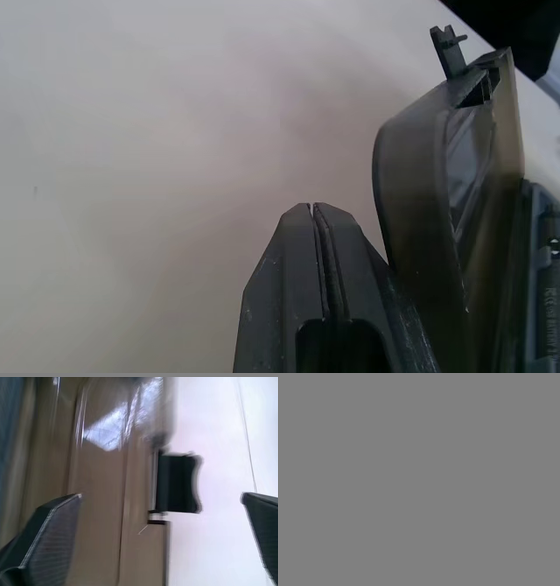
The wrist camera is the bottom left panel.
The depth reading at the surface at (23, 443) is 5.3 in.
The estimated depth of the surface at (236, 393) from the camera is 12.6 in.
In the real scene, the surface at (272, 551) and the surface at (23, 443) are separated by 5.3 in, point to point.
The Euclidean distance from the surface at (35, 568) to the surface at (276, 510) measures 3.0 in.
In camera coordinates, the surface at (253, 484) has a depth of 11.3 in.
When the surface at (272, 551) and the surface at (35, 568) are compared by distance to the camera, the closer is the surface at (35, 568).
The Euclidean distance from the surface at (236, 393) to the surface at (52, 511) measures 12.8 in.
